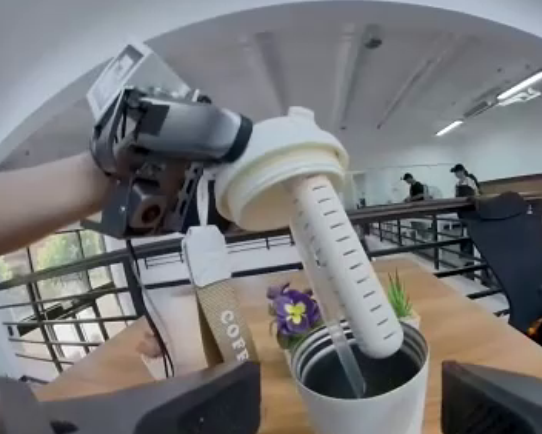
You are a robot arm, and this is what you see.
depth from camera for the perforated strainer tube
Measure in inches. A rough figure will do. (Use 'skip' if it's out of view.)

4 inches

